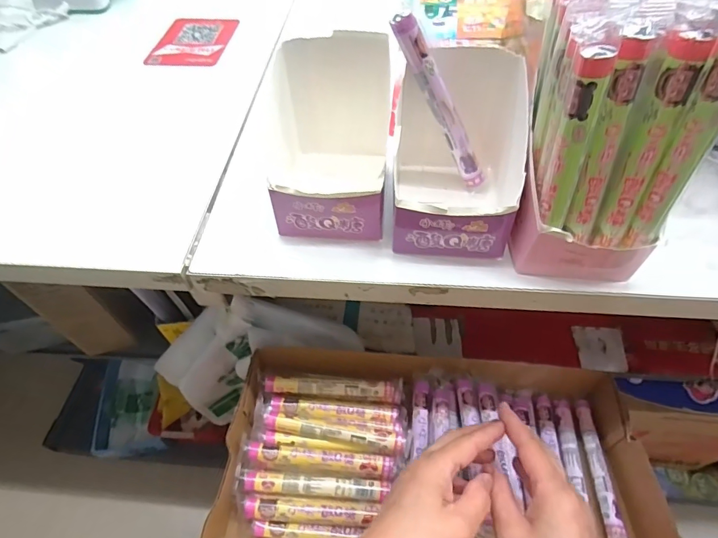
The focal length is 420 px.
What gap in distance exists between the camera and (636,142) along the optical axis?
0.764 ft

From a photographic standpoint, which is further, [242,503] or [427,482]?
[242,503]

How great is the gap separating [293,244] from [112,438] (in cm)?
87.2

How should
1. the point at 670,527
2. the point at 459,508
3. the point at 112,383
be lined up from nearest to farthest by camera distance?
the point at 459,508
the point at 670,527
the point at 112,383

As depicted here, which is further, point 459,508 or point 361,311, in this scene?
point 361,311

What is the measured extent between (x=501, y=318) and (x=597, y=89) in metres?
0.472

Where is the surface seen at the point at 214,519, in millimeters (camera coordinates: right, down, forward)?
(-127, 220, 372)

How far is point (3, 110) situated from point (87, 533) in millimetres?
928

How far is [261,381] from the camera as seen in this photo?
478 millimetres

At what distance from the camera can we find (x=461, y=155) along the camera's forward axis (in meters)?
0.333

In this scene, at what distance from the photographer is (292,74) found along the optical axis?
0.336m

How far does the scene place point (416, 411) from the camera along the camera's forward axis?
460mm

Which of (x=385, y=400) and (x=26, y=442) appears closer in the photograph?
(x=385, y=400)

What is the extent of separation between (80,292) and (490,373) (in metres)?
0.563

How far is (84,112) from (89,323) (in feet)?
1.063

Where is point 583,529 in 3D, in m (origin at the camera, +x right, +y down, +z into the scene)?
(0.147, 0.170, 0.277)

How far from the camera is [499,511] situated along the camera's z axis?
299 mm

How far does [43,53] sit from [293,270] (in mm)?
552

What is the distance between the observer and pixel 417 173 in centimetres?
37.2

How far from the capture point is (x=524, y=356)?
613mm

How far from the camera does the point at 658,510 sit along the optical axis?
0.396 metres

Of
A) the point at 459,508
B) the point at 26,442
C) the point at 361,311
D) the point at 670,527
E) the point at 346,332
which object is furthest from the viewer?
the point at 26,442

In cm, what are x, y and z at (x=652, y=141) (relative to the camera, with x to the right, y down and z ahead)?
(15.8, -6.9, 22.9)
